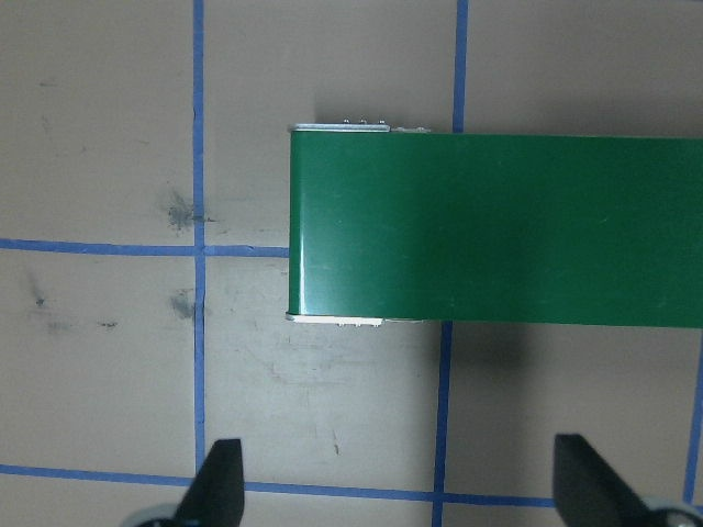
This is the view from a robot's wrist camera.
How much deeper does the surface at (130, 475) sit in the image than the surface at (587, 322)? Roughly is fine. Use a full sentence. The surface at (130, 475) is farther from the camera than the surface at (587, 322) by 5 inches.
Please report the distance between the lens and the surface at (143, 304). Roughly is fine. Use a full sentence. The surface at (143, 304) has a depth from the camera of 20 inches.
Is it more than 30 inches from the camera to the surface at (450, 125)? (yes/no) no
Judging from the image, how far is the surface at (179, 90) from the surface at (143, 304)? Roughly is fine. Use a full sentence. distance from the surface at (179, 90) to the surface at (143, 304) is roughly 8 inches
